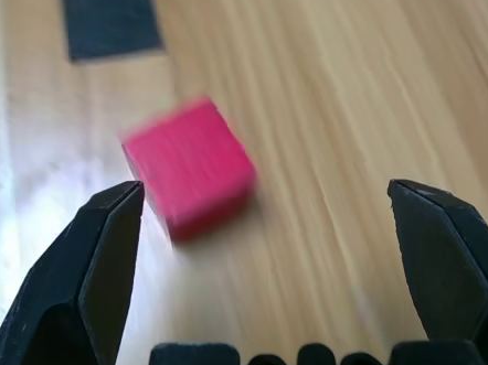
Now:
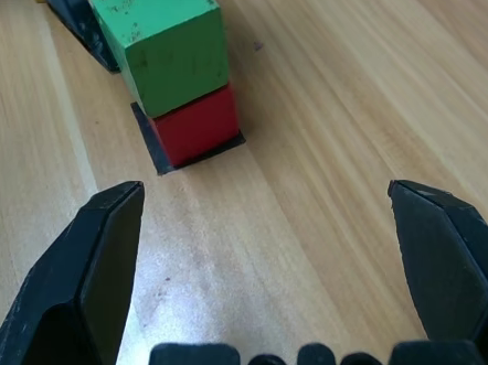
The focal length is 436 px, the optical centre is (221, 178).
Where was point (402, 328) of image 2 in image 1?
[254, 256]
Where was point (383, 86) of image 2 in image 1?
[316, 30]
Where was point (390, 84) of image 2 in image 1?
[324, 30]
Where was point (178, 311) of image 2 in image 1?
[52, 196]
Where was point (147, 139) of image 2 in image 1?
[67, 22]
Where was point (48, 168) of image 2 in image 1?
out of view
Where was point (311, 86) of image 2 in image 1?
[248, 11]
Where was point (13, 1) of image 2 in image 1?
out of view
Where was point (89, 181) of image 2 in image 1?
out of view
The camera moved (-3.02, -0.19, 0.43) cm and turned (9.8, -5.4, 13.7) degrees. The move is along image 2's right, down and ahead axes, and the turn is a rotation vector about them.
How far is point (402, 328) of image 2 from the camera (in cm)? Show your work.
In image 1: (254, 256)
Lens distortion: small
Without the rotation = (254, 256) rotated by (-9.8, 5.4, -13.7) degrees = (326, 321)
Parallax in x = 326 - 402 = -76 px
Pixels from centre = 326 - 221 = 105 px
Depth = (focal length * move right - pixels from centre * move ahead) / parallax = (436 * (-3.02) - 105 * 0.43) / (-76) = (-1316.72 - 45.15) / (-76) = -1361.87 / (-76) = 17.9 cm
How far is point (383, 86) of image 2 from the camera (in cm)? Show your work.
In image 1: (316, 30)
Lens distortion: small
Without the rotation = (316, 30) rotated by (-9.8, 5.4, -13.7) degrees = (326, 84)
Parallax in x = 326 - 383 = -57 px
Pixels from centre = 326 - 221 = 105 px
Depth = (focal length * move right - pixels from centre * move ahead) / parallax = (436 * (-3.02) - 105 * 0.43) / (-57) = (-1316.72 - 45.15) / (-57) = -1361.87 / (-57) = 23.9 cm
